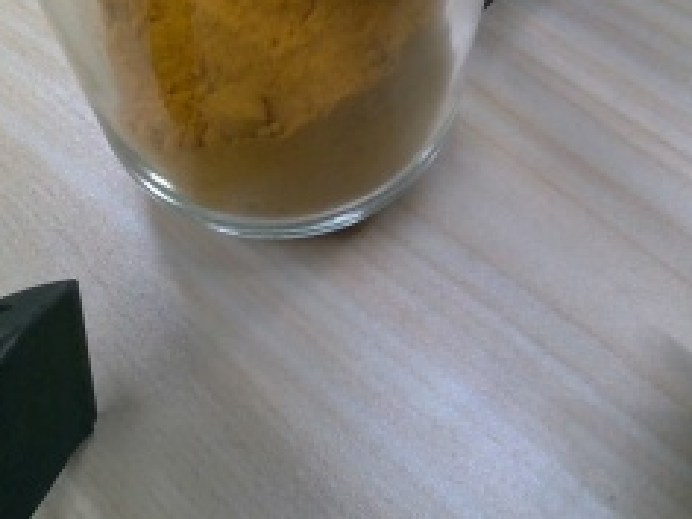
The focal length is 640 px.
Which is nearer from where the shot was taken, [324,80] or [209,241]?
[324,80]

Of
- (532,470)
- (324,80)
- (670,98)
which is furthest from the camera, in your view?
(670,98)

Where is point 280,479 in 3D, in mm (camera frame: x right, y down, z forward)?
(-12, 41, 119)

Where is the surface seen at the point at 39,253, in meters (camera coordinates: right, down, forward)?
(-0.068, -0.001, 0.141)

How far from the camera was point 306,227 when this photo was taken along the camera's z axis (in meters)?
0.134

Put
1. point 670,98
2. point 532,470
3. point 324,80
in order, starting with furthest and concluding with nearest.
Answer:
point 670,98 → point 532,470 → point 324,80

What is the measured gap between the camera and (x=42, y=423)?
3.19 inches

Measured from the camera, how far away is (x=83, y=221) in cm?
14.5

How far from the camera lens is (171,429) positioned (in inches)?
4.85

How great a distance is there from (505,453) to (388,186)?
58 millimetres

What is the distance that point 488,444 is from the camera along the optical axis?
0.404 feet

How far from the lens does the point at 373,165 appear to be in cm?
12.4

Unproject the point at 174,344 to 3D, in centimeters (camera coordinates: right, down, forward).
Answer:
(-3.5, 1.8, 13.2)

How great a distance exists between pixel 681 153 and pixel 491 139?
4.7 centimetres

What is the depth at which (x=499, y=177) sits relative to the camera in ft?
0.503

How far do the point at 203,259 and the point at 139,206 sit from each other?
0.84 inches

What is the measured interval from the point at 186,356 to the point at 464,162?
0.260ft

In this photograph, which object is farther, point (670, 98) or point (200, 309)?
point (670, 98)

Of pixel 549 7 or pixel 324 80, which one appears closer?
pixel 324 80

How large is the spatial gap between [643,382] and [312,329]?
0.225ft

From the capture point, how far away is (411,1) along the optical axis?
0.305 feet

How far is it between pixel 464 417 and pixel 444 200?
0.051 metres

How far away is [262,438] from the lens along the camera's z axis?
12.3 cm
